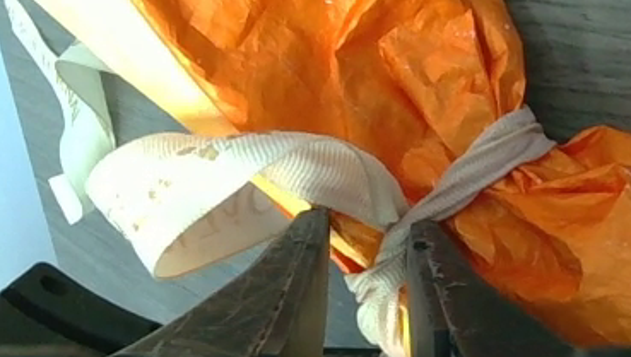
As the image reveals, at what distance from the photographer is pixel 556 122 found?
15.3 cm

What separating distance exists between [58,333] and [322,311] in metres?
0.08

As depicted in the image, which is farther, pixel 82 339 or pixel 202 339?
pixel 82 339

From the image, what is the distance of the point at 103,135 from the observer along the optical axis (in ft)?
1.13

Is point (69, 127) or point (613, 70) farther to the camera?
point (69, 127)

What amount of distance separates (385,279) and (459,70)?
4.7 centimetres

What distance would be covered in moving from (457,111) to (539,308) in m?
0.05

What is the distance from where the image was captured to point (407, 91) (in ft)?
0.54

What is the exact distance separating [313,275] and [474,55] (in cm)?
6.2

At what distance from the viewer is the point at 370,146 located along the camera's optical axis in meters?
0.17

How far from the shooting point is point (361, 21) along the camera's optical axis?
0.518ft

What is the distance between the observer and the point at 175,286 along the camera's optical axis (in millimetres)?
354

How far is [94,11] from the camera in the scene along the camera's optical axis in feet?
0.53

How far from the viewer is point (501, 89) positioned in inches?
6.06

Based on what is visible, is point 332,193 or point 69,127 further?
point 69,127

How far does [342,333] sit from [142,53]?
0.13 metres

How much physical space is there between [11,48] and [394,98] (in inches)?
12.74

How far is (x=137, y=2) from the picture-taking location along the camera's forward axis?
6.03 inches

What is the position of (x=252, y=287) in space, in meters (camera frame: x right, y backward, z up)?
(-0.009, -0.106, -0.015)

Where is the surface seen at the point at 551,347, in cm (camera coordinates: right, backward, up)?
(2.7, -8.2, -1.9)

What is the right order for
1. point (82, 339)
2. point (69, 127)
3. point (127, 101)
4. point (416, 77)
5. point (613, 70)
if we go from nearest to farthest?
point (613, 70) < point (416, 77) < point (82, 339) < point (127, 101) < point (69, 127)

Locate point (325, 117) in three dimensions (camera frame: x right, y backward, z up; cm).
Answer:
(0.3, -16.4, 1.4)

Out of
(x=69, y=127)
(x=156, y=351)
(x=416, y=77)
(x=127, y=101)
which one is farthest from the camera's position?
(x=69, y=127)
